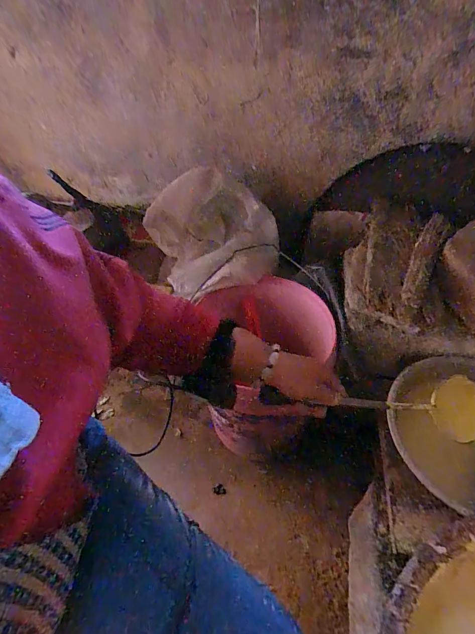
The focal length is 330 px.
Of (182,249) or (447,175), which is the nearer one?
(447,175)

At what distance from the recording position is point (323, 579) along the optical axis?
683 millimetres

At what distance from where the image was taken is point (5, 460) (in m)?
0.176

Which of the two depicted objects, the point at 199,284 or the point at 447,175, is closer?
the point at 447,175

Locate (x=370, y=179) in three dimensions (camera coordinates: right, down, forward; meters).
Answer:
(0.238, -0.246, 0.594)

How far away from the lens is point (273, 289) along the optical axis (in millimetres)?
773

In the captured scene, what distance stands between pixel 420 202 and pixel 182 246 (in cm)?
52.0

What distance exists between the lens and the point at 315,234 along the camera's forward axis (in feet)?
2.384

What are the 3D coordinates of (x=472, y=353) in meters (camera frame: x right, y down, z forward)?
(0.435, 0.068, 0.617)

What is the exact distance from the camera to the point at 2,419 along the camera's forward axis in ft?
0.594

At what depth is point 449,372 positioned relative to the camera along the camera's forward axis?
0.650 meters

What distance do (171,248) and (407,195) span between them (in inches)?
20.44

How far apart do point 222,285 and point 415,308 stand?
0.393 m

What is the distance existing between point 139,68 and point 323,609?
964mm

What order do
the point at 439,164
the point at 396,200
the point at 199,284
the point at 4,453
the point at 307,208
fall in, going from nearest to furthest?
the point at 4,453 < the point at 439,164 < the point at 396,200 < the point at 307,208 < the point at 199,284

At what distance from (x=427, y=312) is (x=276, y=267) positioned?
335 mm

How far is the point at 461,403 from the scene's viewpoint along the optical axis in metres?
0.632

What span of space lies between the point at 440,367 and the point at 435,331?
8.3cm

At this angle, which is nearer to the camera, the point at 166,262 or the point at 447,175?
the point at 447,175

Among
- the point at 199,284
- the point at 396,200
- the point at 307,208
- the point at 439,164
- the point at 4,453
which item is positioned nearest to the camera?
the point at 4,453

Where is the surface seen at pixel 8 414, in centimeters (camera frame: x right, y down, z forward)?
(-12.8, 5.5, 18.6)

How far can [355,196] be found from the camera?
63.2cm

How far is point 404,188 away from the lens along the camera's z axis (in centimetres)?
58.8
